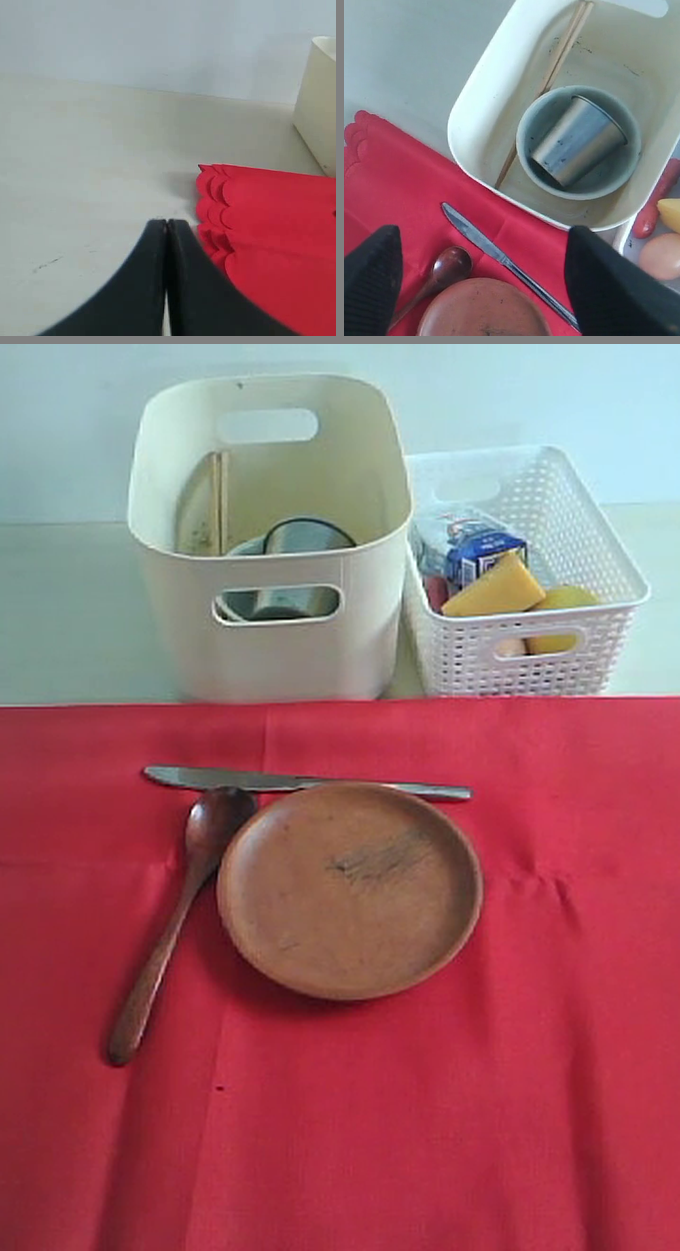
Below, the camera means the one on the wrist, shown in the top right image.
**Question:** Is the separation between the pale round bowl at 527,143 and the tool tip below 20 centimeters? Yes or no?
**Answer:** no

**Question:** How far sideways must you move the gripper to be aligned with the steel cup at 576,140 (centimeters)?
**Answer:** 10 centimeters right

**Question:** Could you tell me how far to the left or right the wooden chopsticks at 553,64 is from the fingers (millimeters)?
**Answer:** 96 millimeters right

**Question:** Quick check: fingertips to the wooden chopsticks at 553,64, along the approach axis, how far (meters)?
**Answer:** roughly 0.36 meters

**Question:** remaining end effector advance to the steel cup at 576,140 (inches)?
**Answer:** roughly 9 inches

